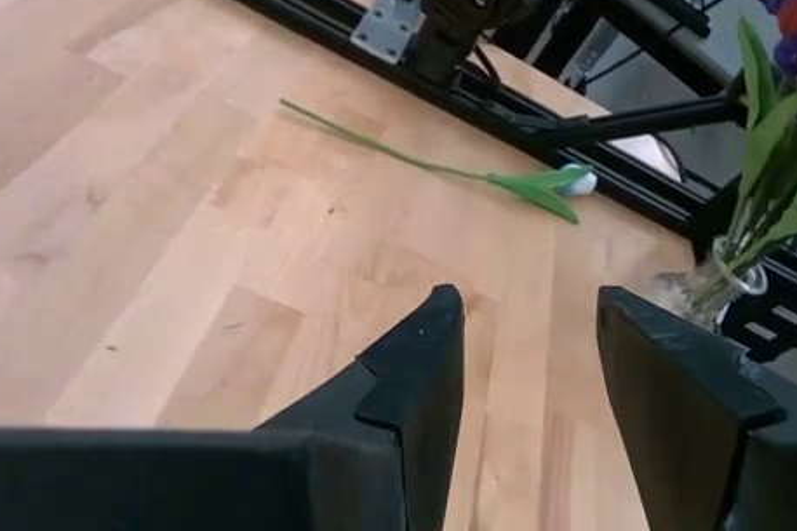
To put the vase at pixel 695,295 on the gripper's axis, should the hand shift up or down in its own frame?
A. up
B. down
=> B
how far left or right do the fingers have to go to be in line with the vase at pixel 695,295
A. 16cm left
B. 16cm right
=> B
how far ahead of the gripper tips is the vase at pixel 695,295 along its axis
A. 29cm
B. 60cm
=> A
